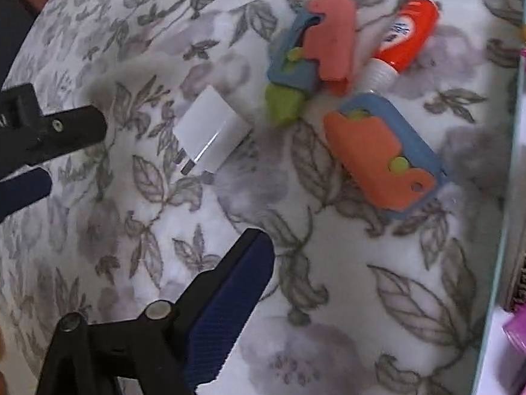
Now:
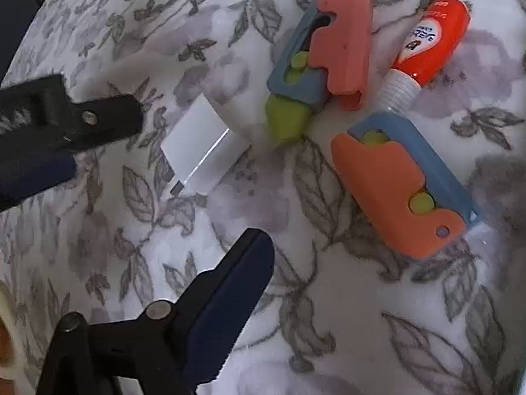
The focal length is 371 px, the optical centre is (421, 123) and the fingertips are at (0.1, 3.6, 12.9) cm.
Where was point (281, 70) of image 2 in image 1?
[279, 62]
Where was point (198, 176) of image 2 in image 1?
[205, 158]
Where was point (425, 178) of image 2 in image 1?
[402, 146]
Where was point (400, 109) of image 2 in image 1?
[380, 92]
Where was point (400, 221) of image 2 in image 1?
[382, 182]
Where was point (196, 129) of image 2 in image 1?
[203, 118]
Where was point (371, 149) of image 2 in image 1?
[357, 122]
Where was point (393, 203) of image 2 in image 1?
[376, 167]
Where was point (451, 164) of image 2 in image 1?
[425, 135]
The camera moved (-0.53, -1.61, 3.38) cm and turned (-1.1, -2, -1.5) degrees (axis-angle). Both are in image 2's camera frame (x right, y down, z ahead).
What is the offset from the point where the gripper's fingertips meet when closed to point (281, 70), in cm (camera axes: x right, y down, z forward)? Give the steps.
In image 1: (279, 62)
Lens distortion: small
With the camera's turn undone = (279, 62) rotated by (1.1, 2, 1.5) degrees = (295, 52)
Parallax in y = 52 − 70 = -18 px
Pixels from centre = 52 − 123 = -71 px
Depth = (focal length × move down − pixels from centre × move ahead) ÷ parallax = (371 × (-1.61) − (-71) × 3.38) ÷ (-18) = (-597.31 − (-239.98)) ÷ (-18) = -357.33 ÷ (-18) = 19.9 cm
Right of the camera ≈ -7.9 cm
Down from the camera ≈ -3.0 cm
From the fingertips = (right, down, depth) − fingertips = (-7.9, -3.0, 19.9) − (0.1, 3.6, 12.9) = (-8.0, -6.6, 7.0) cm
Between the fingers? no
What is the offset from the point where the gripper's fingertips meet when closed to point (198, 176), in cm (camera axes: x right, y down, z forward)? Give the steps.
In image 1: (205, 158)
Lens distortion: too large to triangulate
Depth by eye ≈ 17.2 cm
Right of the camera ≈ -12.0 cm
Down from the camera ≈ 2.9 cm
From the fingertips = (right, down, depth) − fingertips = (-12.0, 2.9, 17.2) − (0.1, 3.6, 12.9) = (-12.1, -0.7, 4.3) cm
Between the fingers? no
